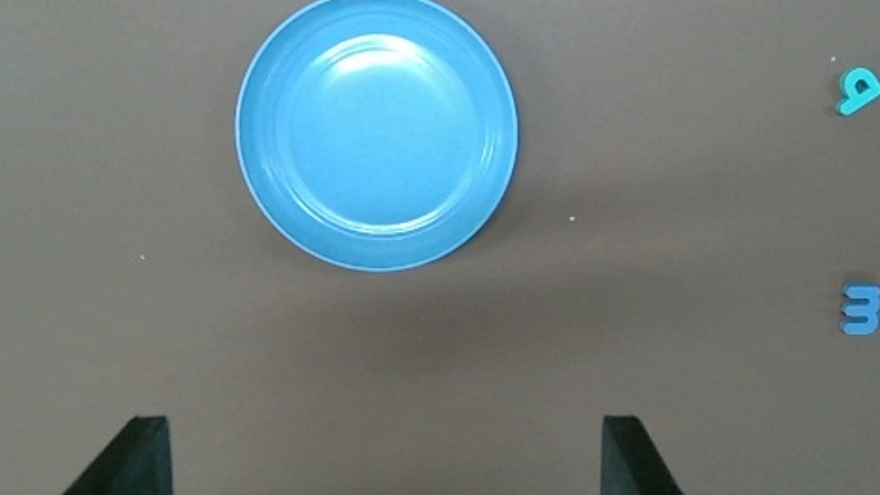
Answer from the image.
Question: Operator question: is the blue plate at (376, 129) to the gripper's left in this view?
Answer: yes

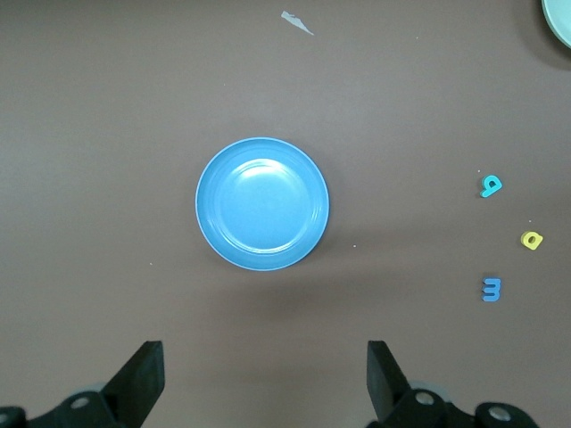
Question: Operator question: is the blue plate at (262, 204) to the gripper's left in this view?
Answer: yes

